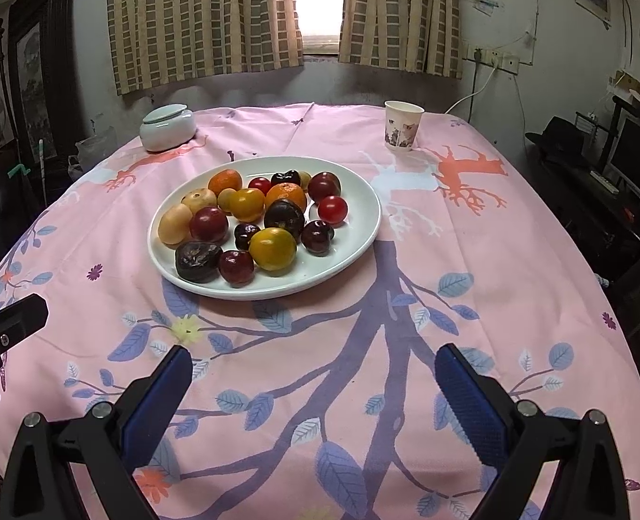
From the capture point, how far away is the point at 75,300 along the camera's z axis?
0.796 feet

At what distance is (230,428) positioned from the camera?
0.166 meters

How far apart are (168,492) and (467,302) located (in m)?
0.283

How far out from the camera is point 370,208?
12.18 inches

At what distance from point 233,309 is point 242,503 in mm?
159

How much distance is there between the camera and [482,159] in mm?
448

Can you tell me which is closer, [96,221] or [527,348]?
[527,348]

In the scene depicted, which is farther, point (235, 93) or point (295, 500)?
point (235, 93)

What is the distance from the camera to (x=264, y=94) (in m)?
1.101

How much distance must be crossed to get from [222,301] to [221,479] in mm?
151

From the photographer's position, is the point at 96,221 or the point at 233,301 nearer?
the point at 233,301

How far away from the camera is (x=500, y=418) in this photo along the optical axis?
61 mm

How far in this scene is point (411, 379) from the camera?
0.193 m

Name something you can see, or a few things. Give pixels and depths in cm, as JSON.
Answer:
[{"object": "paper cup", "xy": [403, 126], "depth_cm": 45.8}]

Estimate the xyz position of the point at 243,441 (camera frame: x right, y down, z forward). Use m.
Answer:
(-0.050, 0.119, 0.160)

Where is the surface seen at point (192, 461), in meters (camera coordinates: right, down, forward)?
(-0.083, 0.132, 0.144)

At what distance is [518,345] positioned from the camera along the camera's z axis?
199 millimetres

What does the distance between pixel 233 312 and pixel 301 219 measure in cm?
11.1
